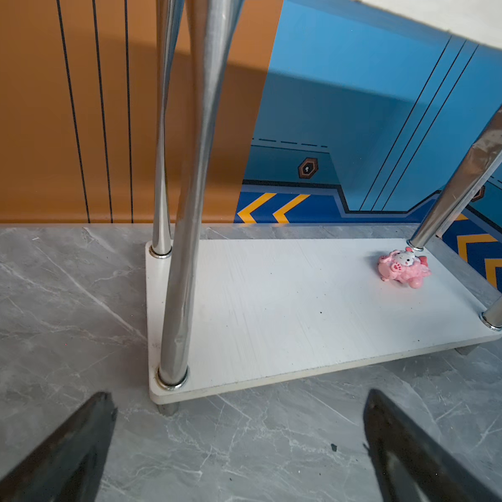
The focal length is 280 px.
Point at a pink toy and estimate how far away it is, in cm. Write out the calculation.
Pixel: (403, 267)
Edges: (400, 282), (409, 248)
Span in the image = √((409 − 400)² + (282 − 248)²) = 35 px
True span ≈ 5.1 cm
Depth = focal length × true span ÷ span in the image = 280 × 5.1 ÷ 35 = 40.8 cm
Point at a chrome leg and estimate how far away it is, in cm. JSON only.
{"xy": [213, 16], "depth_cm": 10.1}
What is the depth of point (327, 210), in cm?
66.5
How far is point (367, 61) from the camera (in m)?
0.470
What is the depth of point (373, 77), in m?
0.491
